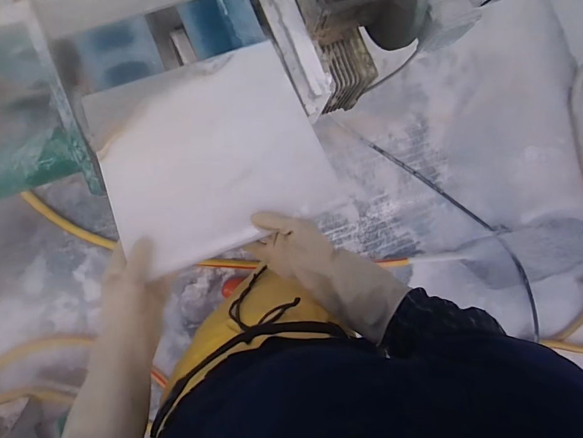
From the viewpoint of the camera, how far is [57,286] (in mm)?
1229

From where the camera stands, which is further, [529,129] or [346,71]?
[529,129]

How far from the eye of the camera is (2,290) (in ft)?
3.969

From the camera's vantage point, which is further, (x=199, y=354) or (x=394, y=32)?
(x=394, y=32)

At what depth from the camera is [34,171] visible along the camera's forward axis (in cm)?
65.7

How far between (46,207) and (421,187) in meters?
1.301

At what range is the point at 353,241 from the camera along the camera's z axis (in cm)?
137.7

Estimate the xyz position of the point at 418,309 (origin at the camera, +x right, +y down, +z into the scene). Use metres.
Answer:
(0.141, 0.101, 0.423)

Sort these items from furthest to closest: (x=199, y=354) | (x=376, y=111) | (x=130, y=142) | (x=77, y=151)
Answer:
1. (x=376, y=111)
2. (x=77, y=151)
3. (x=130, y=142)
4. (x=199, y=354)

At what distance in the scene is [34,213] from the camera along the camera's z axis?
120.0 centimetres

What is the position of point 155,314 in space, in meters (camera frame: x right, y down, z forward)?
(-0.167, 0.117, 0.468)

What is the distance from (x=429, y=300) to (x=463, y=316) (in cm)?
5.3

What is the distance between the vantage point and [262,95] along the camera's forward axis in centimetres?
55.4

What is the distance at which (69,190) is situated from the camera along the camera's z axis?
4.100ft

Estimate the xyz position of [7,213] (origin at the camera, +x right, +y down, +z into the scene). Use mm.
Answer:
(-885, -19, 1183)

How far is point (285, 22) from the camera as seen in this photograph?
0.654m

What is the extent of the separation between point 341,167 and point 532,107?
29.80 inches

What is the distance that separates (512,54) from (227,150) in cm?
136.4

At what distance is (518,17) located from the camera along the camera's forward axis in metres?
1.378

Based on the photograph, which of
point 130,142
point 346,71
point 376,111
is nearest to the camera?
point 130,142

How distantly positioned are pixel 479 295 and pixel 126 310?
133.9cm

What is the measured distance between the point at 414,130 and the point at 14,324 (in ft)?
5.008

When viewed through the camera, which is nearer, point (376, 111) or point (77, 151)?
point (77, 151)
